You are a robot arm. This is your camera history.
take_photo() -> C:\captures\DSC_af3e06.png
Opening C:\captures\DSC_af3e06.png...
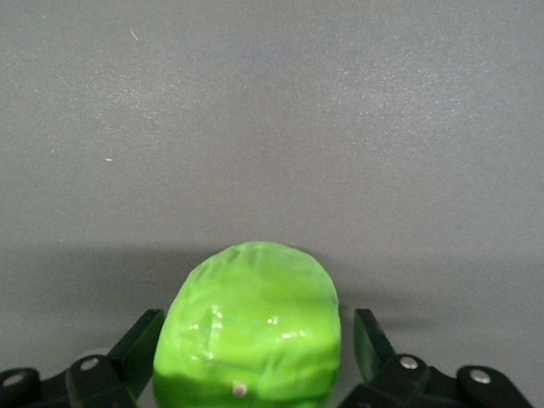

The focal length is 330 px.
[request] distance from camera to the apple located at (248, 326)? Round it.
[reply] 4 inches
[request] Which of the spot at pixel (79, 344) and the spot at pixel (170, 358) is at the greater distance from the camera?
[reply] The spot at pixel (79, 344)
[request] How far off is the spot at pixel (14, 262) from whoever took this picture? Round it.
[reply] 7 inches
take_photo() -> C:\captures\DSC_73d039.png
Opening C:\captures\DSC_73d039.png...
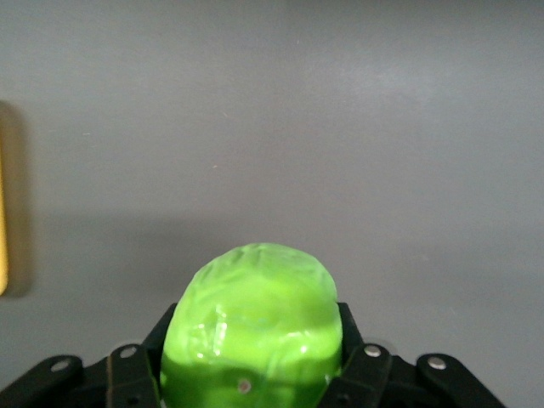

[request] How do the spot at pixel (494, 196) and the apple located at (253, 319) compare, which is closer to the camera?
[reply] The apple located at (253, 319)
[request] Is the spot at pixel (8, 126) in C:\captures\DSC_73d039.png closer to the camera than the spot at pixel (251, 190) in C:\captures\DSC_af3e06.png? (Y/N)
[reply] N
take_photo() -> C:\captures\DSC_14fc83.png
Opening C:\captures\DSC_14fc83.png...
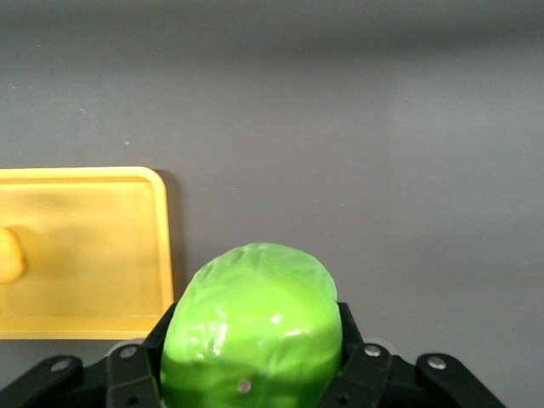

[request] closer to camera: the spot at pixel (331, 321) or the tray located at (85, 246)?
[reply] The spot at pixel (331, 321)
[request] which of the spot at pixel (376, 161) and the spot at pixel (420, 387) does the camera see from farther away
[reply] The spot at pixel (376, 161)
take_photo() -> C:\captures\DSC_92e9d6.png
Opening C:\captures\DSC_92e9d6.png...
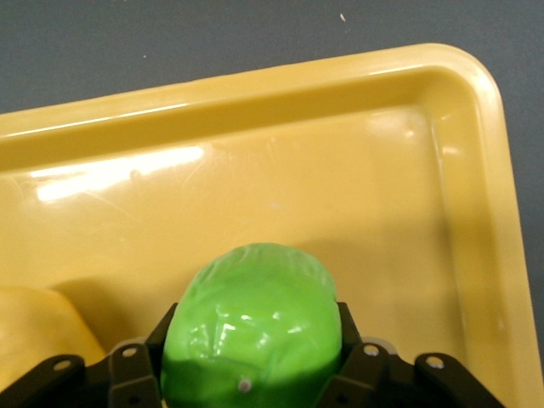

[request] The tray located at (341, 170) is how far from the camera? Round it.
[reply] 8 inches
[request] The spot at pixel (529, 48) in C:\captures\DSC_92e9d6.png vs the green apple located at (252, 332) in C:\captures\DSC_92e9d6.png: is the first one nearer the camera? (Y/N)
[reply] N
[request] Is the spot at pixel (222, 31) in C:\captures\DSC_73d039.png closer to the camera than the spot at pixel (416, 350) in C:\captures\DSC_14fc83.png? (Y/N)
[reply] Y
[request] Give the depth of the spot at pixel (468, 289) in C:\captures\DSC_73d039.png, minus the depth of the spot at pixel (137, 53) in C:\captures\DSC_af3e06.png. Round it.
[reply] 11 inches
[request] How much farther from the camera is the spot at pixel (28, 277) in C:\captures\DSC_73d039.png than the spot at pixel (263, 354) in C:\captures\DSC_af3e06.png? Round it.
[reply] 13 inches
